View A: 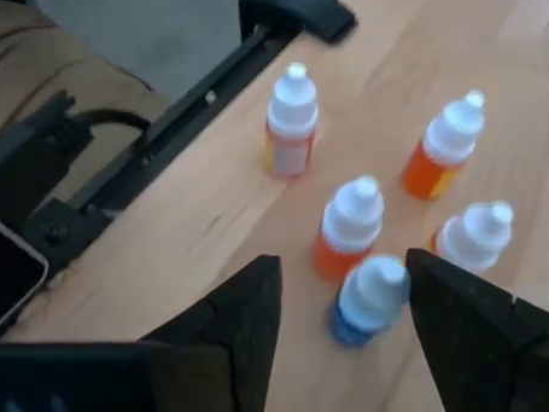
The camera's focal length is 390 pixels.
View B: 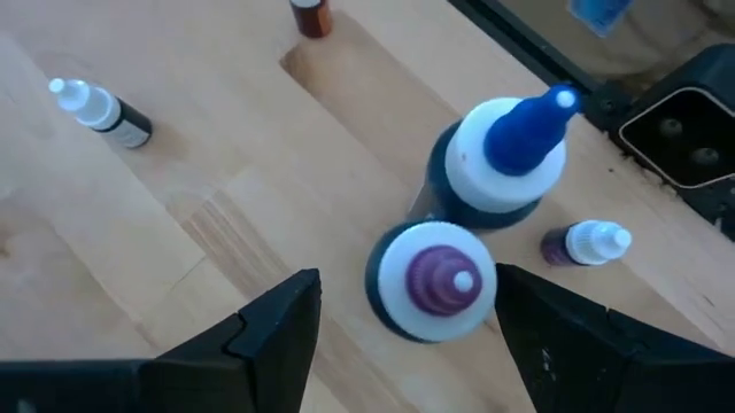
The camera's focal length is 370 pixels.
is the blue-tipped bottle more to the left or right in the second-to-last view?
right

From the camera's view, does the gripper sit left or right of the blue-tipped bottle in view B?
left

